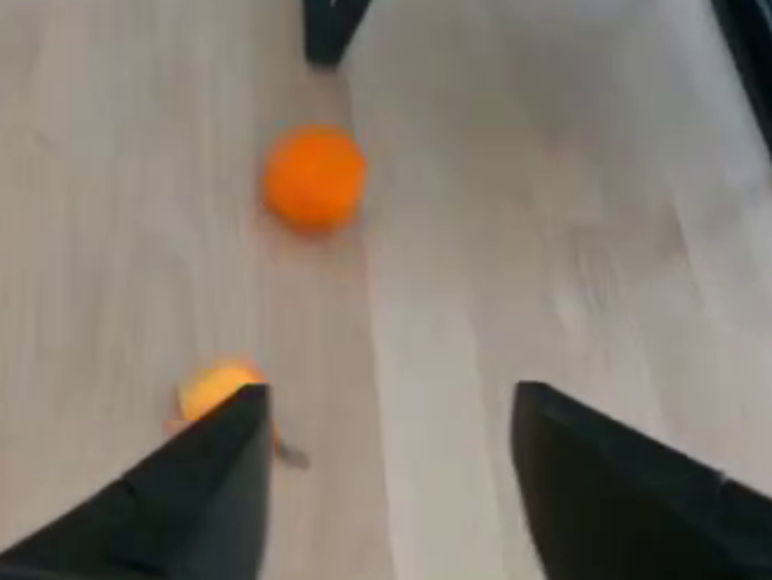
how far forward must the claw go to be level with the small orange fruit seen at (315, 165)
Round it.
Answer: 0.20m more.
